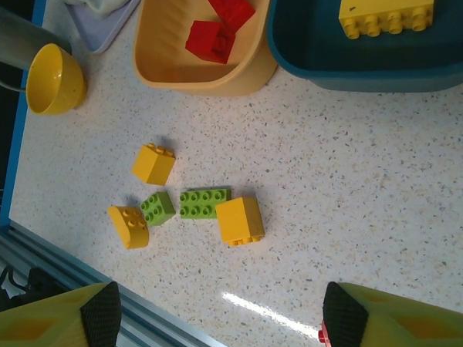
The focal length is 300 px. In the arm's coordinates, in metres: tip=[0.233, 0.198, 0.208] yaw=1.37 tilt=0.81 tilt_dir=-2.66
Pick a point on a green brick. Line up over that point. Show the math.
Green brick: pixel (197, 203)
Going straight down, the gripper lands at: (349, 251)
Gap right in the image ≈ -0.154 m
Gap up in the image ≈ 0.048 m
Image right, in the arm's axes = (cos(yaw), sin(yaw)) = (cos(1.37), sin(1.37)) = (0.199, 0.980)
Image up, in the arm's axes = (-sin(yaw), cos(yaw)) = (-0.980, 0.199)
Move = gap right × image right + gap up × image up = -0.154 × (0.199, 0.980) + 0.048 × (-0.980, 0.199) = (-0.078, -0.141) m
Target = tip + move = (0.233, 0.198) + (-0.078, -0.141) = (0.155, 0.057) m
Distance to move = √((-0.078)² + (-0.141)²) = 0.161 m
Already lined up (within 0.02 m)? 0.161 ≥ 0.02, so no
